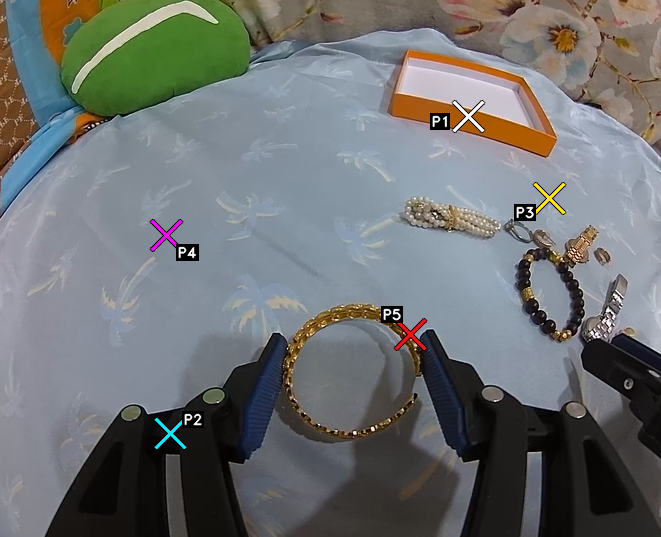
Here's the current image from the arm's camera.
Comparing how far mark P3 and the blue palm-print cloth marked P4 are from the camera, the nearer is the blue palm-print cloth marked P4.
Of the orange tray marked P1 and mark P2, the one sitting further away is the orange tray marked P1.
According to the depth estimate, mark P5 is 124 millimetres from the camera.
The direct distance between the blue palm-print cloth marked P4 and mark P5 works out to 160 millimetres.
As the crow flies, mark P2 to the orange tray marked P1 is 364 millimetres.
